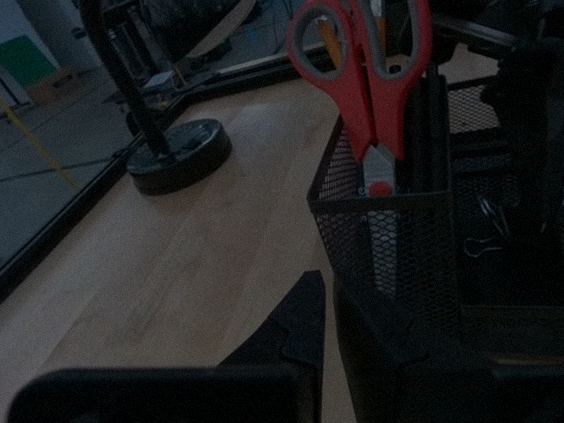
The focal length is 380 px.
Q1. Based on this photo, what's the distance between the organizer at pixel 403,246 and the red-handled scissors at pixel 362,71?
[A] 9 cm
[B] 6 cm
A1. A

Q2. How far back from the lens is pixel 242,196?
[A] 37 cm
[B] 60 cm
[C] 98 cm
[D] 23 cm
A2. A

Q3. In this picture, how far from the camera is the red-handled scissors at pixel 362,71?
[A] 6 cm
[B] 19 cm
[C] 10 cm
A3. B

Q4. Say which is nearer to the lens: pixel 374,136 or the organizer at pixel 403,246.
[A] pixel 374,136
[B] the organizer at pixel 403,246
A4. B

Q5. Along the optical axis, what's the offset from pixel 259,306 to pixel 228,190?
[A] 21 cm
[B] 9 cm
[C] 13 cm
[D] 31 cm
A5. C

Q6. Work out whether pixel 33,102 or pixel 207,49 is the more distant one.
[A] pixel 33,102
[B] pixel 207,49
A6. A

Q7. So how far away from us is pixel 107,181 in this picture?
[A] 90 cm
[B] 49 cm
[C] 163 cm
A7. B

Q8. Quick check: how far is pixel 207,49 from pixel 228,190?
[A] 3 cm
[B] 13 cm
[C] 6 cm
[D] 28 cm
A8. B

